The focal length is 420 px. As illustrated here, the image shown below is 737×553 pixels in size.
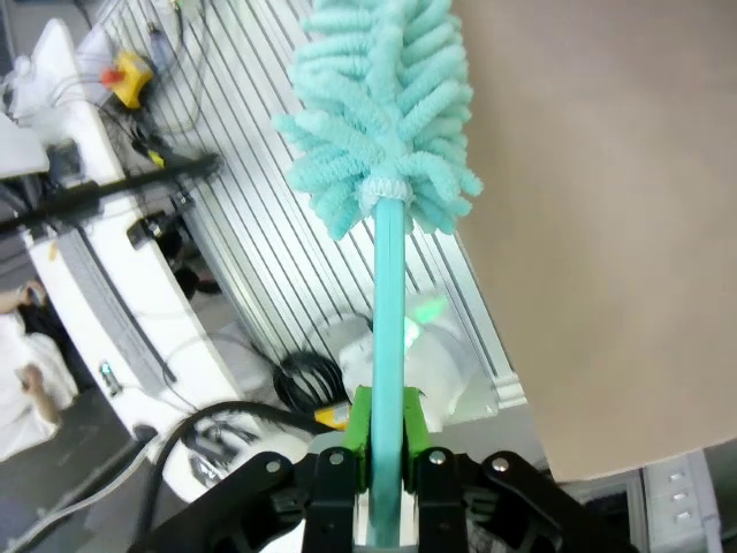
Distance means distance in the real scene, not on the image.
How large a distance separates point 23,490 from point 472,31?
6.820 feet

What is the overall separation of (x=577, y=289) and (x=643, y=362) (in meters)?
0.12

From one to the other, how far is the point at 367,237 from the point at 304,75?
0.52 meters

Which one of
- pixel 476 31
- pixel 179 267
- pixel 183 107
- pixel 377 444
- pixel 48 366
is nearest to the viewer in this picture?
pixel 377 444

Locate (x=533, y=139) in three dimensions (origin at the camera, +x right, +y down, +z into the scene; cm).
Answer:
(16.2, -13.9, 35.2)

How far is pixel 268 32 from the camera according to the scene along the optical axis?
0.55 meters

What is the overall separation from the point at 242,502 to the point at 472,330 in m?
0.58

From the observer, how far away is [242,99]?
617mm

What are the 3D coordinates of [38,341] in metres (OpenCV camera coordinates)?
(-1.053, 0.170, 1.084)

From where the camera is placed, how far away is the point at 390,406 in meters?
0.11

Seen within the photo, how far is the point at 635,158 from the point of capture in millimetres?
310

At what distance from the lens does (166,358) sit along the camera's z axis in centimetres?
86.6

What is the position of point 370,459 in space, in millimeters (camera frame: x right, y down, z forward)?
(3, 48, 112)

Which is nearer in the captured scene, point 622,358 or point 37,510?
point 622,358

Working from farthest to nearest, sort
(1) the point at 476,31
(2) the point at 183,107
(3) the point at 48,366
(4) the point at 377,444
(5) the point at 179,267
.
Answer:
(3) the point at 48,366 → (5) the point at 179,267 → (2) the point at 183,107 → (1) the point at 476,31 → (4) the point at 377,444

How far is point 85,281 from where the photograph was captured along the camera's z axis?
86.5 centimetres

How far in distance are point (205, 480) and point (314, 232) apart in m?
0.64

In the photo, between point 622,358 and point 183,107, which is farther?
point 183,107

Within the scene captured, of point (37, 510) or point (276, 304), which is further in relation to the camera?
point (37, 510)

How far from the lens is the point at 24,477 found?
4.100 feet

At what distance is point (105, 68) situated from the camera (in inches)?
26.41

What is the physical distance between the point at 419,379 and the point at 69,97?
896 mm

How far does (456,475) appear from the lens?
9.3cm
